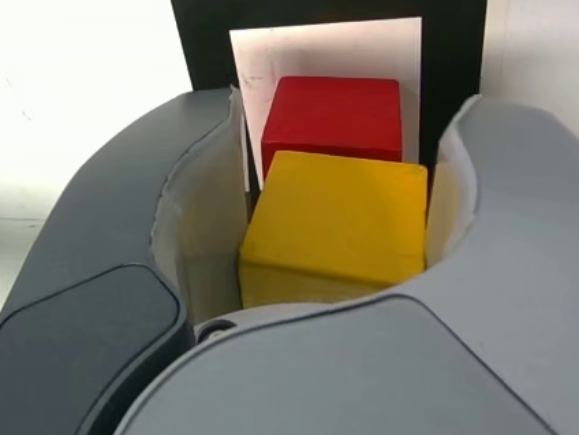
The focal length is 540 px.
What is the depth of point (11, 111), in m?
0.223
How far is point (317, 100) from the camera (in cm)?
16.9
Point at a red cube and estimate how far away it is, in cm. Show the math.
Pixel: (318, 115)
Edge pixels: (265, 127), (400, 118)
Size in the image = sqrt((400 - 265)^2 + (127 - 118)^2) = 135 px
Real size ≈ 4.0 cm
Distance = focal length * real size / size in the image = 540 * 4.0 / 135 = 16.0 cm
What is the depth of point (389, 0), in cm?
16.1
